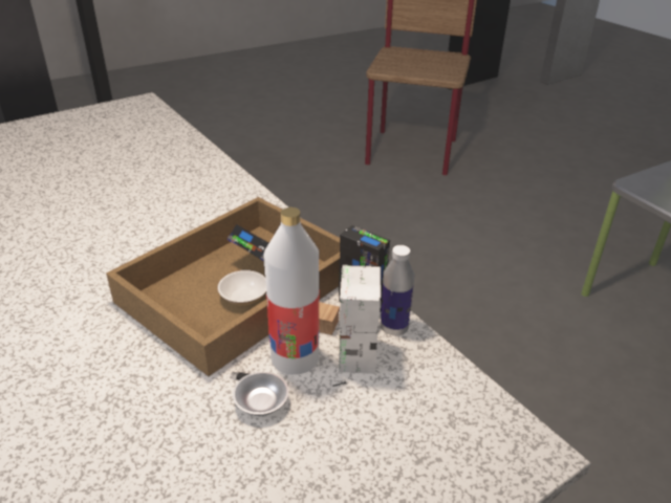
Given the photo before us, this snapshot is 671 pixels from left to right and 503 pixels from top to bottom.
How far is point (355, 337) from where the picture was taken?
1073mm

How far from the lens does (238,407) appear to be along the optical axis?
1024mm

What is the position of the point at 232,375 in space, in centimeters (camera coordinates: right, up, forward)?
(-18.1, -21.7, 110.6)

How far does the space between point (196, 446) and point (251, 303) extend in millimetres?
330

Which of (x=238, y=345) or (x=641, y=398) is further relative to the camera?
(x=641, y=398)

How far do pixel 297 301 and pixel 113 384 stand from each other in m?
0.362

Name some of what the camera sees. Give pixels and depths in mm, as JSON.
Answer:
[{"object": "bowl", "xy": [260, 393], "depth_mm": 1076}, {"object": "block", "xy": [328, 318], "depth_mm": 1189}, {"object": "bottle", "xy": [397, 293], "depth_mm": 1144}]

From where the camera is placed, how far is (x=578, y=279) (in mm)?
2371

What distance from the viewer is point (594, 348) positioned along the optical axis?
206.9 cm

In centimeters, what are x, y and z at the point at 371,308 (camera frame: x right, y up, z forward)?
(5.9, -9.4, 103.4)

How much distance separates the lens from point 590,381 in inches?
76.66

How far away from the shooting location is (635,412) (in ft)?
6.074

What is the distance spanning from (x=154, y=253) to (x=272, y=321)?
0.358m

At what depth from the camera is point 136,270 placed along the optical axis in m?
1.268

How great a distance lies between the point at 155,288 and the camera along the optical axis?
1305 mm

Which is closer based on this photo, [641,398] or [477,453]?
[477,453]

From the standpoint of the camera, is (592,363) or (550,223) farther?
(550,223)

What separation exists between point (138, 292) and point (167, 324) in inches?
3.79
